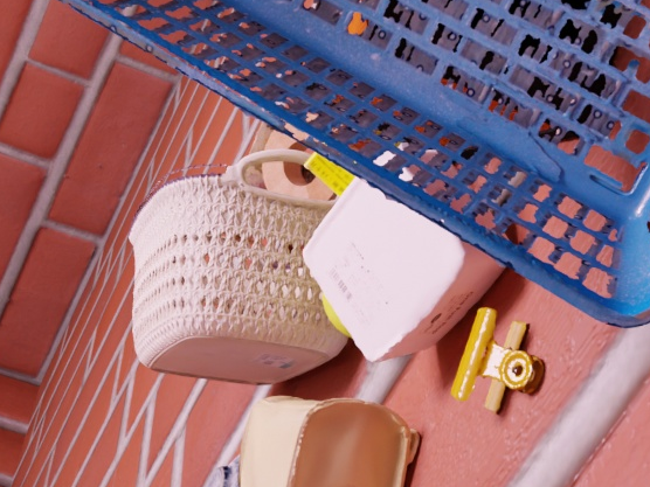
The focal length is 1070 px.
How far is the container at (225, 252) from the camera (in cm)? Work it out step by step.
Endpoints: (259, 151), (257, 383)
True size: about 19.2 cm
Apparent size = sqrt((259 - 257)^2 + (383 - 151)^2) = 232 px
Depth = focal length * true size / apparent size = 1070 * 19.2 / 232 = 88.6 cm
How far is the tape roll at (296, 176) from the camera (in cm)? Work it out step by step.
Endpoints: (268, 130), (333, 199)
True size: about 8.9 cm
Apparent size = sqrt((333 - 268)^2 + (199 - 130)^2) = 95 px
Depth = focal length * true size / apparent size = 1070 * 8.9 / 95 = 100.2 cm
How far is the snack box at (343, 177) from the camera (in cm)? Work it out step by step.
Endpoints: (310, 174), (408, 173)
True size: about 6.9 cm
Apparent size = sqrt((408 - 310)^2 + (174 - 173)^2) = 98 px
Depth = focal length * true size / apparent size = 1070 * 6.9 / 98 = 75.3 cm
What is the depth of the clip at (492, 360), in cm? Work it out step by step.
Endpoints: (520, 321), (490, 411)
True size: about 5.1 cm
Apparent size = sqrt((520 - 490)^2 + (411 - 321)^2) = 95 px
Depth = focal length * true size / apparent size = 1070 * 5.1 / 95 = 57.4 cm
